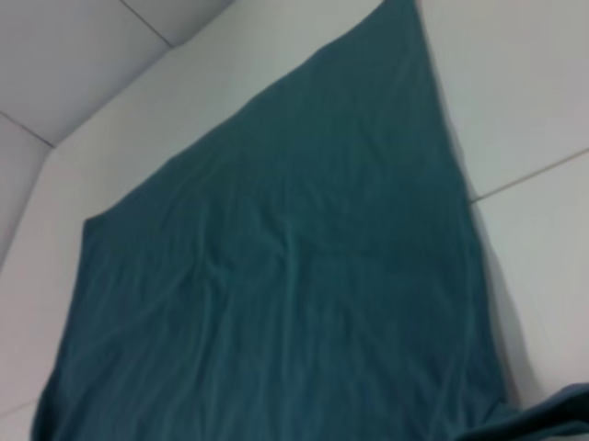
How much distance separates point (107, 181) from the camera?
0.85 meters

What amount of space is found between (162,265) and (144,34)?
0.50 m

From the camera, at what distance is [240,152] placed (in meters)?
0.62

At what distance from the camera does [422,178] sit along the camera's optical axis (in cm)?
41.1

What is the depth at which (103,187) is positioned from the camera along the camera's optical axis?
846 mm

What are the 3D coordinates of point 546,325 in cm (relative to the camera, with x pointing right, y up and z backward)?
(13.1, -5.5, -29.8)

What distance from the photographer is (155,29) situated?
92.5 cm

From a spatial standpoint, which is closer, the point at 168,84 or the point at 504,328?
the point at 504,328

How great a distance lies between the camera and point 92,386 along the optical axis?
0.57 metres

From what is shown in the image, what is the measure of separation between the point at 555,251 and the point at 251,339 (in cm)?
23.8

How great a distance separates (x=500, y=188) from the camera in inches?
14.28

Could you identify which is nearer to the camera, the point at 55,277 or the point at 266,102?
the point at 266,102

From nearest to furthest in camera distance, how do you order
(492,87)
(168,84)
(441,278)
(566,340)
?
(566,340)
(441,278)
(492,87)
(168,84)

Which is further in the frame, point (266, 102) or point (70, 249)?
point (70, 249)

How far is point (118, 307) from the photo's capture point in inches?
24.45

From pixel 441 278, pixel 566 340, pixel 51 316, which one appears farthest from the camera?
pixel 51 316

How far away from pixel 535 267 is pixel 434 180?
0.350 ft

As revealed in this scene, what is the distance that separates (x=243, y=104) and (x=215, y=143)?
2.32 inches

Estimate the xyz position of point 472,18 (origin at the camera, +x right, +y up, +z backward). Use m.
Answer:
(0.144, 0.171, -0.470)

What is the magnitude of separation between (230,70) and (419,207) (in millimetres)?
442

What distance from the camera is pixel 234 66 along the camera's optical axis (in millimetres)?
753

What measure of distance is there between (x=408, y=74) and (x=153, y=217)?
0.35 meters

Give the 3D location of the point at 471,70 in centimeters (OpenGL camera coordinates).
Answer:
(13.4, 12.0, -43.9)
